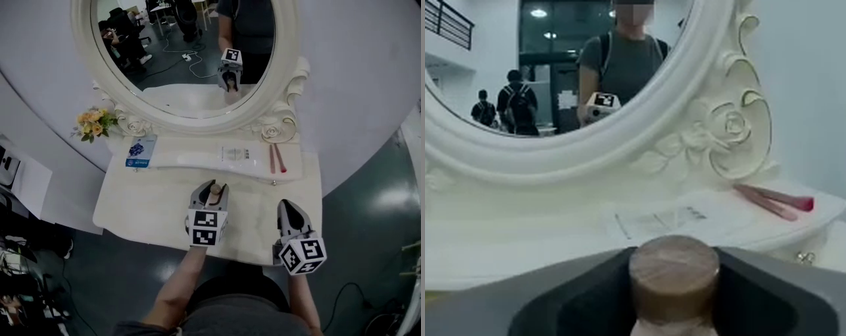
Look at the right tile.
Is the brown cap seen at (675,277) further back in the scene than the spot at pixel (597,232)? nope
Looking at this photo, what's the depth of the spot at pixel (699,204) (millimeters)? 271
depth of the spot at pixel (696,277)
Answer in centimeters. 7.9
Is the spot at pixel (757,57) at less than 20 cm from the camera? nope
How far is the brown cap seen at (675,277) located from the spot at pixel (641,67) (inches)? 10.0
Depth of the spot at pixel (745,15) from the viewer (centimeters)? 24.9
